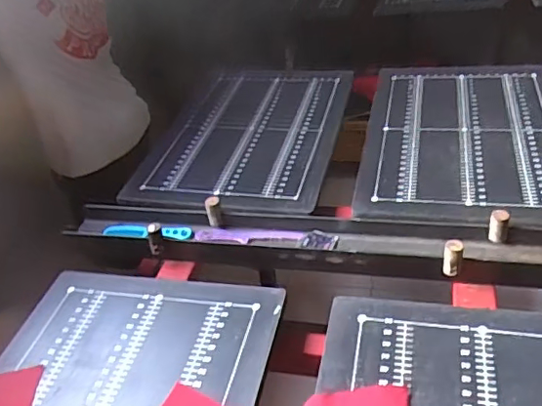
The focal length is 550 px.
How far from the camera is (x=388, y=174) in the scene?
3.531 ft

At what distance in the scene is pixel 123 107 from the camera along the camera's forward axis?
56.43 inches

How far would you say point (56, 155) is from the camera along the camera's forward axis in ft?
4.496

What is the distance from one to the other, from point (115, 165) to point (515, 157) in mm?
990

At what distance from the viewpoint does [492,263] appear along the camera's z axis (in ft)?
2.676

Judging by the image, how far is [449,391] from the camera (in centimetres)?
68.1

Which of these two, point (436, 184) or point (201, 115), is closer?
point (436, 184)

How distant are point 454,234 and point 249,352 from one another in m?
0.384

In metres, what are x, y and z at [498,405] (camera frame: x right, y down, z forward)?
(0.271, 0.242, 0.662)

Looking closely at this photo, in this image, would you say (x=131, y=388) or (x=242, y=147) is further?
(x=242, y=147)

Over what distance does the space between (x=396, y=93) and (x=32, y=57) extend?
85.0 centimetres

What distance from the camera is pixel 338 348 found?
753 mm

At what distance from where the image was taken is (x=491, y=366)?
70.6 centimetres

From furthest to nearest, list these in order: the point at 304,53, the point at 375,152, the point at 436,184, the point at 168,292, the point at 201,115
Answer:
the point at 304,53, the point at 201,115, the point at 375,152, the point at 436,184, the point at 168,292

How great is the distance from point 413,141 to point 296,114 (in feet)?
0.973

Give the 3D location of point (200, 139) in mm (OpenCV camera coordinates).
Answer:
(-162, -148, 1274)

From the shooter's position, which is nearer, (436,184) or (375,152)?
(436,184)

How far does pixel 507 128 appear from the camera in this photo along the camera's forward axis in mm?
1174

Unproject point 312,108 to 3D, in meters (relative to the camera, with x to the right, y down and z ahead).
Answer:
(0.099, -0.229, 1.342)

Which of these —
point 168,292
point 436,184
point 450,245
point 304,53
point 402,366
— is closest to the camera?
point 402,366

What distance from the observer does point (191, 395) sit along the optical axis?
2.383 feet

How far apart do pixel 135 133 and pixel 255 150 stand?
0.449 metres

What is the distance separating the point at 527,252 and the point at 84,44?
40.07 inches
